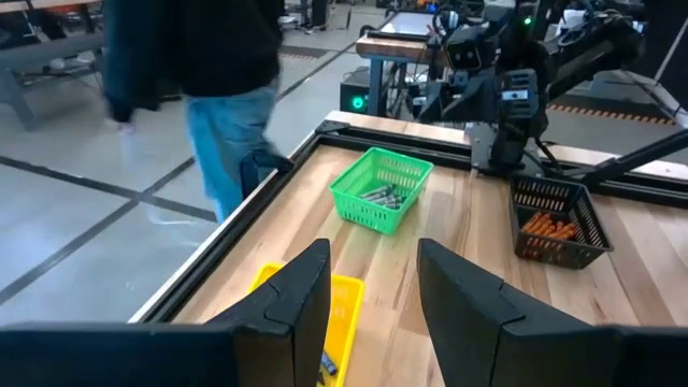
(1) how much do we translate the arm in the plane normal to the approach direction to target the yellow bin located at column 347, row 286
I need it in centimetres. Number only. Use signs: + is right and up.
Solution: (-0.9, -15.7)
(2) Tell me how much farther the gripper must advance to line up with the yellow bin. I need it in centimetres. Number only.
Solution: 21.3
